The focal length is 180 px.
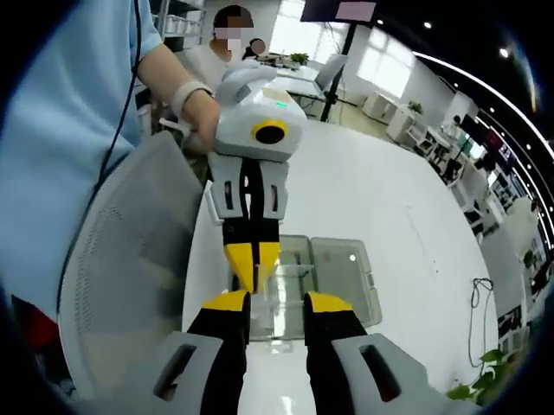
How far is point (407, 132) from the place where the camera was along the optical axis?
8.532 feet

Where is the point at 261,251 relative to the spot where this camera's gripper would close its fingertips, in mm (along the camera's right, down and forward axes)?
(-18, -27, 34)

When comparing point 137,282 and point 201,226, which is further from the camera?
point 201,226

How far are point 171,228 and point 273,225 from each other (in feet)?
0.72

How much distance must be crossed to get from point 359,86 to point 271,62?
106.03 inches

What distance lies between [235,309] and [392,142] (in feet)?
12.99

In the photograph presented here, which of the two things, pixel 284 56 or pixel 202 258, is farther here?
pixel 284 56

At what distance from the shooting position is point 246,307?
3.29 inches

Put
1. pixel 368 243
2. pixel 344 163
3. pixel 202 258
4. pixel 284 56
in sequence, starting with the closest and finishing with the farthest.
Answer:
1. pixel 202 258
2. pixel 368 243
3. pixel 344 163
4. pixel 284 56

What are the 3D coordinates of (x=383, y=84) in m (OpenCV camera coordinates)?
(2.733, -3.279, 3.255)

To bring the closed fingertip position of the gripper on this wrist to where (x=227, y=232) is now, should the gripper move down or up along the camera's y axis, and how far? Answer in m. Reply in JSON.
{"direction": "up", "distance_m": 0.045}

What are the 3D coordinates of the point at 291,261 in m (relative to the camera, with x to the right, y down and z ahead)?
(0.024, 0.087, 0.312)

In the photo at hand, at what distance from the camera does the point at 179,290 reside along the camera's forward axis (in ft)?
0.90

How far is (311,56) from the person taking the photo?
3166 mm

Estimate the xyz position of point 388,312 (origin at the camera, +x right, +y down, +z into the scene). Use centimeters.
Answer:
(21.6, 19.6, 27.0)

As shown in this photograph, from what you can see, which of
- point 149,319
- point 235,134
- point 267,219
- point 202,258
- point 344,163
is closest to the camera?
point 235,134

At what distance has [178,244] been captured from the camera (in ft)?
0.99

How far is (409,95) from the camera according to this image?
3.22m

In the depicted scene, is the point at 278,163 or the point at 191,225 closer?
the point at 278,163

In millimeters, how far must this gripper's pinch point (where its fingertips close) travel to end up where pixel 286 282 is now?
171

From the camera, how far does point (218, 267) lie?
282 mm

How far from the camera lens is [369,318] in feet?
0.78

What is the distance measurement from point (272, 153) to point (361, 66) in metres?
5.02

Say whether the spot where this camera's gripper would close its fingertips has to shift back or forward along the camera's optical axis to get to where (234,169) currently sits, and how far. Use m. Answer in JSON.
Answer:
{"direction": "forward", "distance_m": 0.038}

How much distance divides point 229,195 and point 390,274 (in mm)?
365

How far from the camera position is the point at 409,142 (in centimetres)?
280.7

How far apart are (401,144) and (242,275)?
3988mm
